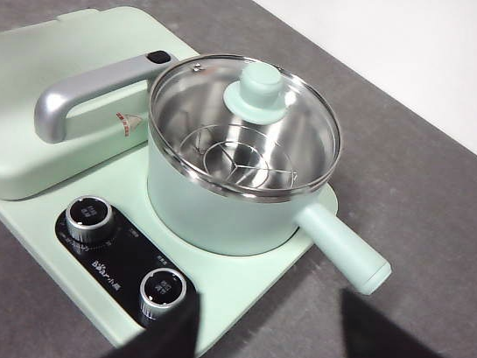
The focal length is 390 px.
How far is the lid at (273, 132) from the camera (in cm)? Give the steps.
Actual span ≈ 15.2 cm
Edges: (150, 110), (340, 145)
Span in pixels = √((340 - 150)² + (145 - 110)²) = 193 px
Distance = focal length · actual span / span in pixels = 390 · 15.2 / 193 = 30.7 cm
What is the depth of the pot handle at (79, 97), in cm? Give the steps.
Actual span ≈ 10.9 cm
Edges: (35, 128), (141, 55)
Span in pixels = √((141 - 35)² + (128 - 55)²) = 129 px
Distance = focal length · actual span / span in pixels = 390 · 10.9 / 129 = 33.0 cm
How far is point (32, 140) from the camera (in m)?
0.31
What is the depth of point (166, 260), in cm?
31.9
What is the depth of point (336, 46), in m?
0.69
